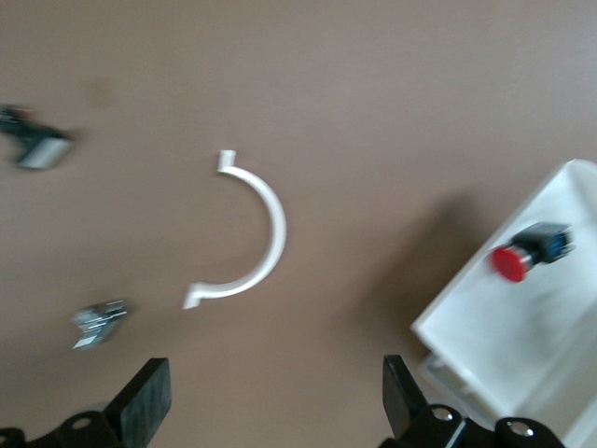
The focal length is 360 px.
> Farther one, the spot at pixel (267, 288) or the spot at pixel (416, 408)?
The spot at pixel (267, 288).
